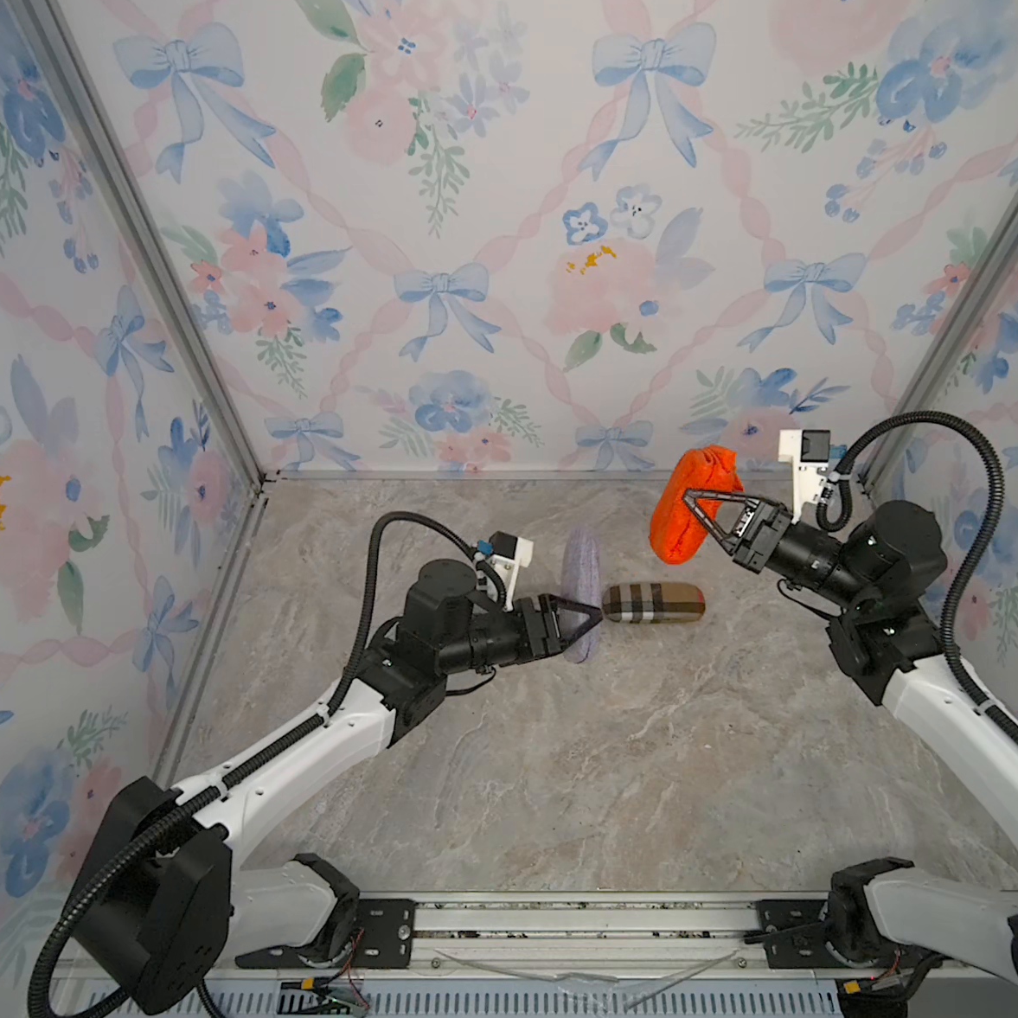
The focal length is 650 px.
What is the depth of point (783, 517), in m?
0.598
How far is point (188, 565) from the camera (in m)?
1.068
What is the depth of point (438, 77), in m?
0.783
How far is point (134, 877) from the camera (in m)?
0.445
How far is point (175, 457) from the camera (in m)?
1.017
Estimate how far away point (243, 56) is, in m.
0.757
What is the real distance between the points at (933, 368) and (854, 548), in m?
0.666
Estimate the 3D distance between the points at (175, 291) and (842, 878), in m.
1.162
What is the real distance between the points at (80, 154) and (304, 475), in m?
0.590
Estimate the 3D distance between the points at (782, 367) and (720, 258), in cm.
24.4
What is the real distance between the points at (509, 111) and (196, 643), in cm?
91.1
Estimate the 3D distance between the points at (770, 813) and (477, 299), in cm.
84.6
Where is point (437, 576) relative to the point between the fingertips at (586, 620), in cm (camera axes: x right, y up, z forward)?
-15.6, 5.8, -13.2
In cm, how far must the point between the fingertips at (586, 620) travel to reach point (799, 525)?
25.5
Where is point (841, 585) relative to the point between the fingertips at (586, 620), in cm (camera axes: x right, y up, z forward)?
22.8, 5.1, -14.1
